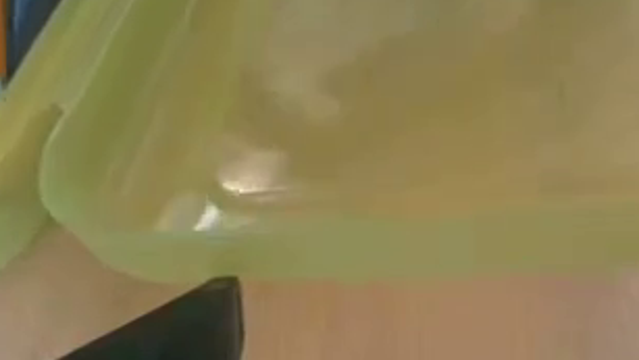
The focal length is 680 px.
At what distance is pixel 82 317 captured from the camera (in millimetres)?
145

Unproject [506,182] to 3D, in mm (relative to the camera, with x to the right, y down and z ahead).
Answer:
(49, 1, 172)

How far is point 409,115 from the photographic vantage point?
18.7 cm

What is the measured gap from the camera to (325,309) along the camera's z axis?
0.15 metres

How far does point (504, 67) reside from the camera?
0.20 m

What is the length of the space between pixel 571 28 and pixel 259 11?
0.330ft

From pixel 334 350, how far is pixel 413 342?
0.02 meters

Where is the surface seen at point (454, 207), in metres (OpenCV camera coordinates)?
(0.034, 0.007, 0.166)

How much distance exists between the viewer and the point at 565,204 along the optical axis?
0.17 m

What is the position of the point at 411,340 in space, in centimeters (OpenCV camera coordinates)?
(2.0, 3.5, 14.5)

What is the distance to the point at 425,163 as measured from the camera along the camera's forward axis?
17.6 cm

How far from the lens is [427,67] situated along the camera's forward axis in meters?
0.20

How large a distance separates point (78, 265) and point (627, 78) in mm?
163

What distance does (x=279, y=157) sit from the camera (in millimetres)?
178

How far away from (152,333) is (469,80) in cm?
13.8

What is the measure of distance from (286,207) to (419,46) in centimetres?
7.2

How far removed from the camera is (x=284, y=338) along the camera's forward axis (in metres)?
0.14
